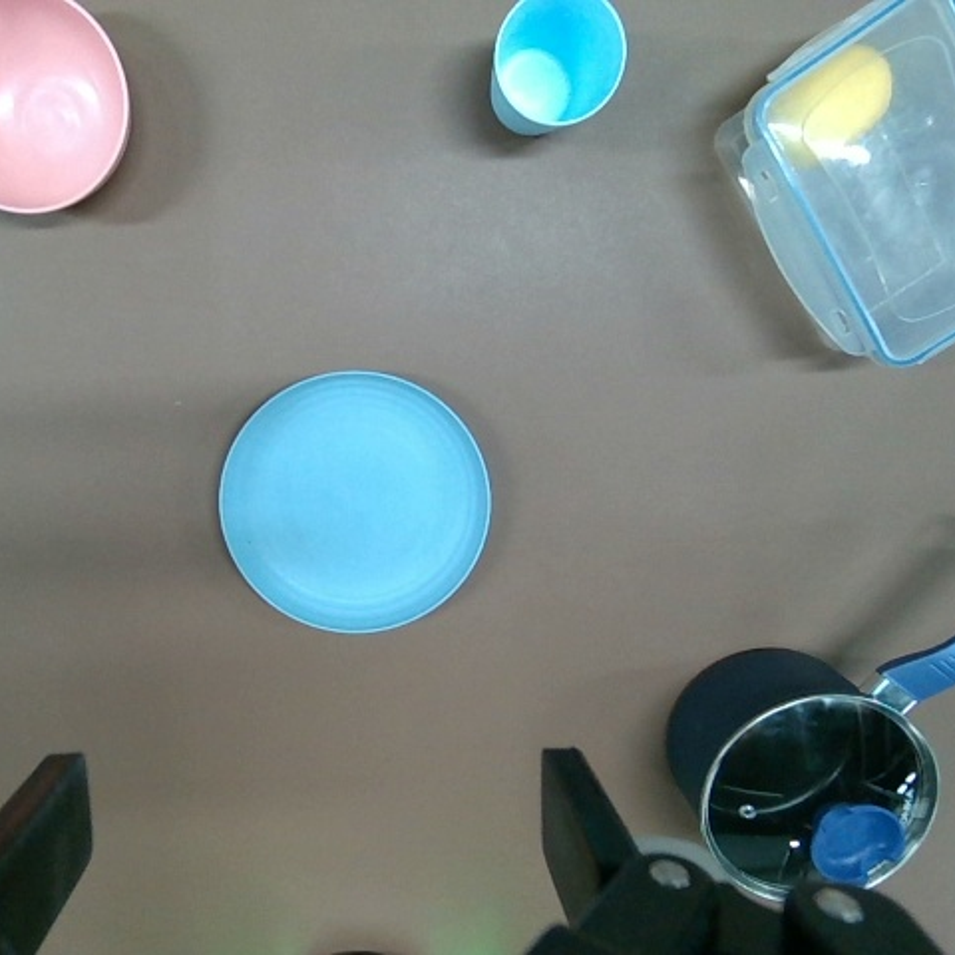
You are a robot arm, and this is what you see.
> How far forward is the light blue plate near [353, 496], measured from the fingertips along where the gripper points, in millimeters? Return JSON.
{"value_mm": 424}
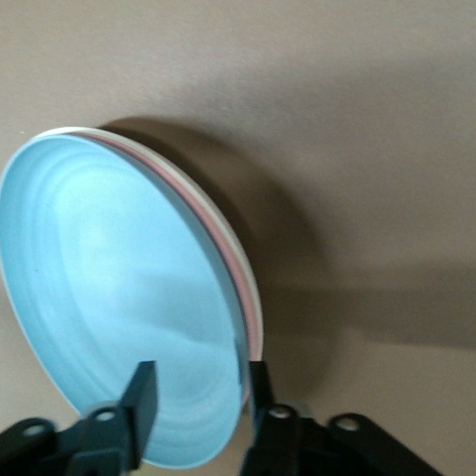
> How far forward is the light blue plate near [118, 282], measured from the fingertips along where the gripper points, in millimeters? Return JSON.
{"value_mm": 75}
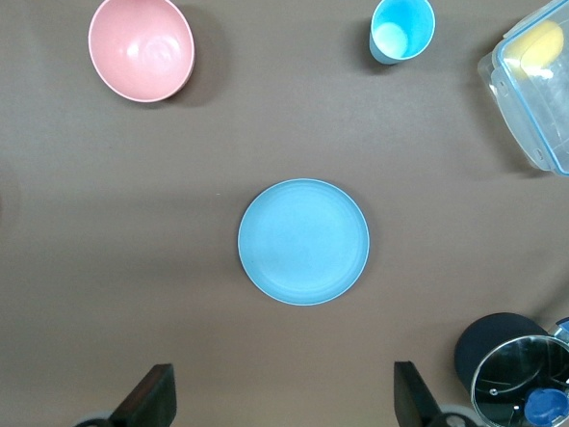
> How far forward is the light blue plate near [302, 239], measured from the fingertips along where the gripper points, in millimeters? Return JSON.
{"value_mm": 424}
